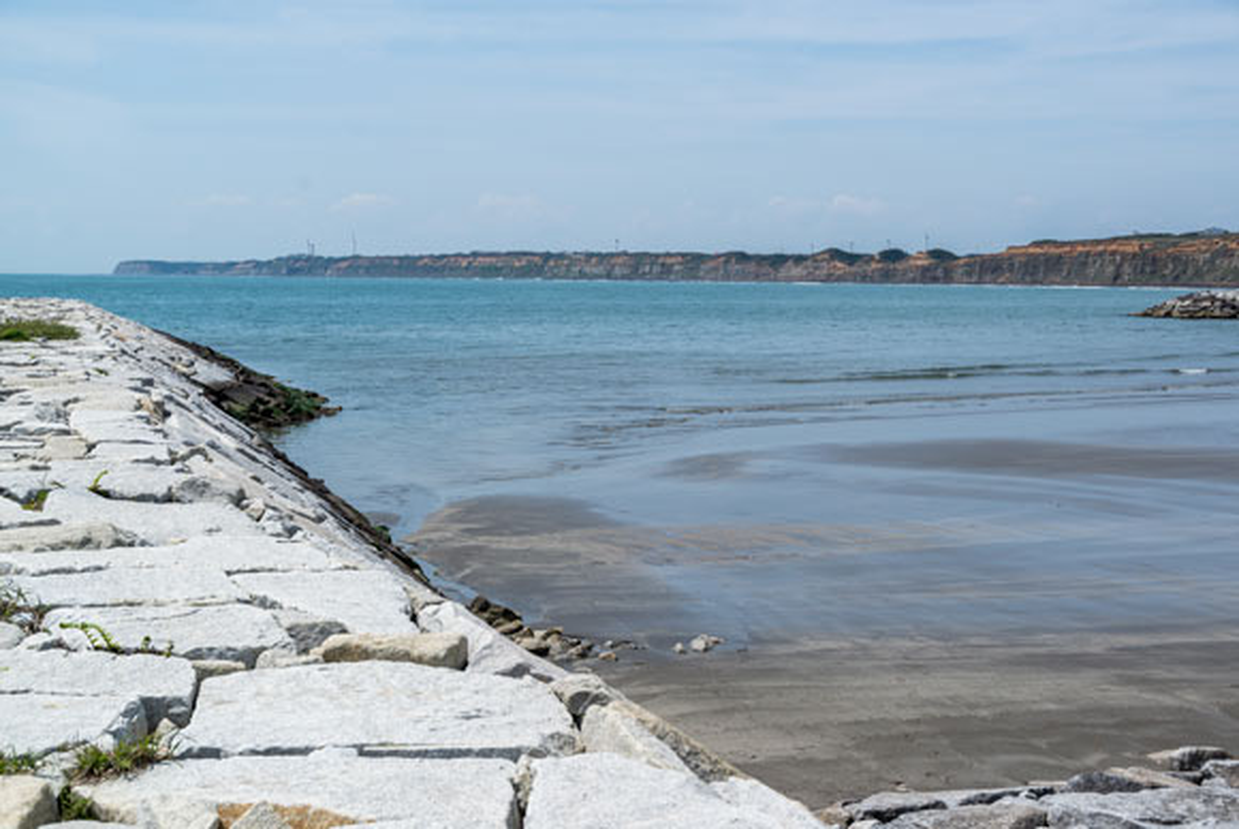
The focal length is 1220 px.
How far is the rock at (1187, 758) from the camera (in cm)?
485.9
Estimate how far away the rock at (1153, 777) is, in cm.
454.3
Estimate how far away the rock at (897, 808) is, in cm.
425.4
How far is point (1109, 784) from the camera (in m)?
4.445
